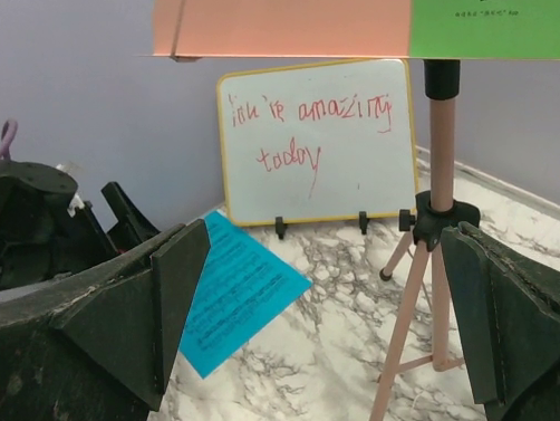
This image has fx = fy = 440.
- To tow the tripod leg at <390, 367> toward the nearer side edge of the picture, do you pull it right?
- yes
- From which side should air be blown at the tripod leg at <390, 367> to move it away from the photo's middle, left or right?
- left
